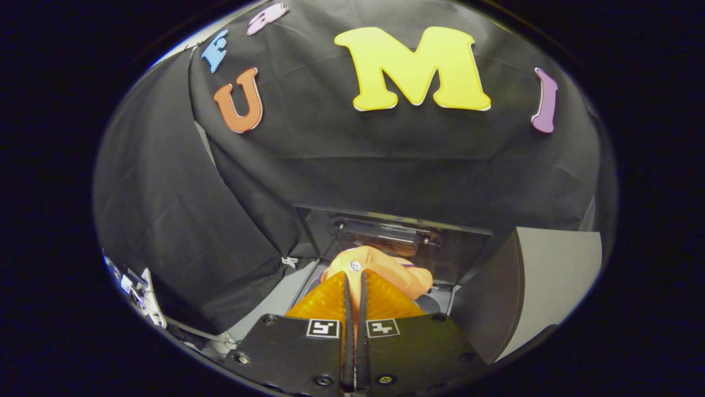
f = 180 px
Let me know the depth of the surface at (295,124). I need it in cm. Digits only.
51.6
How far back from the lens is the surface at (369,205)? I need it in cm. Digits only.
71.8
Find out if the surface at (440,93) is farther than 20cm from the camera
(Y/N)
Y
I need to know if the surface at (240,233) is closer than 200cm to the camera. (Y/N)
Y
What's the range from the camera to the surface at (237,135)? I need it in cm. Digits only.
60.2
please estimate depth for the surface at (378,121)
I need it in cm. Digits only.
45.1
